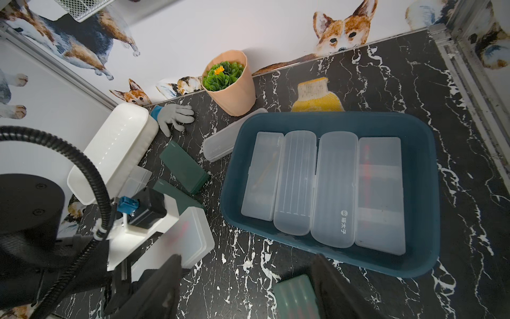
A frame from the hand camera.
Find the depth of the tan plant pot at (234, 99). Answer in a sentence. The range from the camera to the tan plant pot at (234, 99) is 48.2 cm.
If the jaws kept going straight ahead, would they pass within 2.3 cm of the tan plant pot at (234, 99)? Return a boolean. false
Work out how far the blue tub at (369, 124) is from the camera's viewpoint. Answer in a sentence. The blue tub at (369, 124) lies at roughly 35.0 cm from the camera.
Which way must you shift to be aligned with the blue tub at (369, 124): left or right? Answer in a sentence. In the photo, the blue tub at (369, 124) is found to the right of the gripper.
